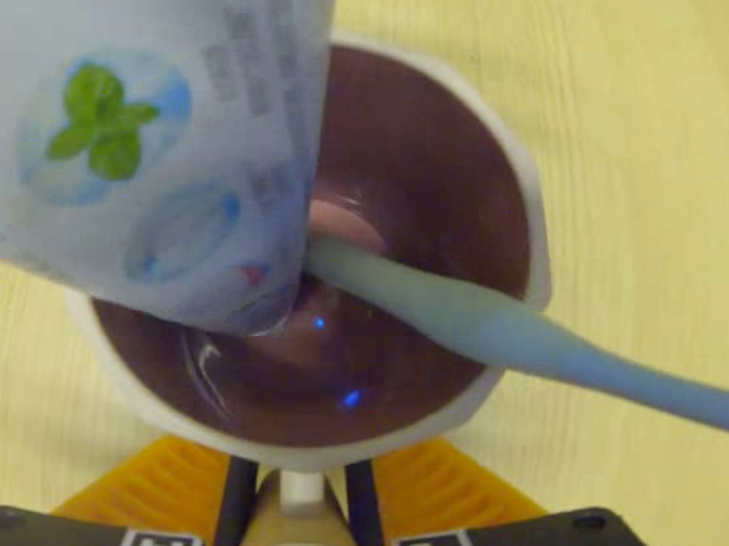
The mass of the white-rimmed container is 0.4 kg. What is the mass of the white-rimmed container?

The mass of the white-rimmed container is 0.4 kg.

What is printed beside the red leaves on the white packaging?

The leaves printed on the packaging are green, not red, and a pale blue design surrounds them.

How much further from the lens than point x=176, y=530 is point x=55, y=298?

~7.0 cm

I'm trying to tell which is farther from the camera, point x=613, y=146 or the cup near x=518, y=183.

point x=613, y=146

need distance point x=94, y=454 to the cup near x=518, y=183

~15.8 cm

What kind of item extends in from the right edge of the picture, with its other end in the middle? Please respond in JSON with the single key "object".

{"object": "a smooth, slender pale blue handle, like that of a toothbrush"}

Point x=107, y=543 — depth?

~6.9 cm

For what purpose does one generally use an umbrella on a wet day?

One generally uses an umbrella to stay dry in the rain.

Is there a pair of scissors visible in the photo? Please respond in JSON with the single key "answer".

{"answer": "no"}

